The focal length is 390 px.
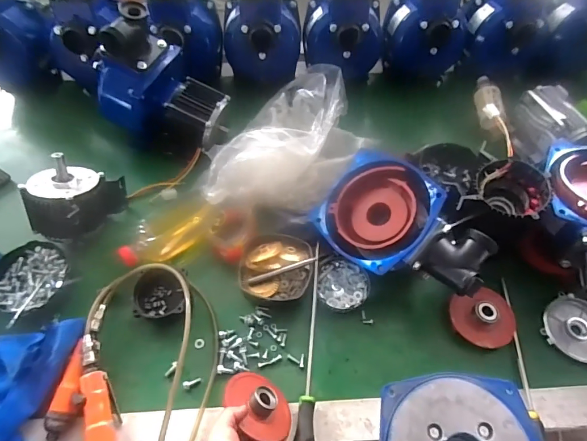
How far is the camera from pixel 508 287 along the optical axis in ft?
2.52

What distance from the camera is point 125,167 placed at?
1002 millimetres

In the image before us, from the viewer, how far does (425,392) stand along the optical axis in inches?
20.47

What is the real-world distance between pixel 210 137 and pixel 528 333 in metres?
0.74

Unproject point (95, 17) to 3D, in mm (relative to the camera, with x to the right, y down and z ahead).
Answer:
(-472, -483, 936)

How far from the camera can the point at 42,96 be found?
1.03 meters

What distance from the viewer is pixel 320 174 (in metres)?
0.83

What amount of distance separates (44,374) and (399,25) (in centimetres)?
107.9

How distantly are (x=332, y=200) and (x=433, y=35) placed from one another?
0.53 meters

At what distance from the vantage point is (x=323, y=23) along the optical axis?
95.9 centimetres

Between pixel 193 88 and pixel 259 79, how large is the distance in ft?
0.70

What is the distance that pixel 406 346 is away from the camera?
2.352 feet

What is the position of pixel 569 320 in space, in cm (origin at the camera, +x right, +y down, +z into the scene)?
(52.0, 18.8, 74.3)

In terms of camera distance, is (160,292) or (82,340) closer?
(82,340)

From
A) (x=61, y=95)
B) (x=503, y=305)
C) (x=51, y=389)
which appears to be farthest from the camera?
(x=61, y=95)

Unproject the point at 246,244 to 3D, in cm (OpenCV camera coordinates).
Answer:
(-9.0, 4.5, 75.1)

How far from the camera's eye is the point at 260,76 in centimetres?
102.7

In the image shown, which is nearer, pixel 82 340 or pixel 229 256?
pixel 82 340

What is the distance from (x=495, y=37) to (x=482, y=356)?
0.80 m

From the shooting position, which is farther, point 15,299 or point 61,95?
point 61,95

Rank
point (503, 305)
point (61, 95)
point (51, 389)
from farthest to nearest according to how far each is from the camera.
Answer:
1. point (61, 95)
2. point (503, 305)
3. point (51, 389)

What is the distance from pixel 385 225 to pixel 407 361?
9.74 inches

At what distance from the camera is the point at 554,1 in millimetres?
1080
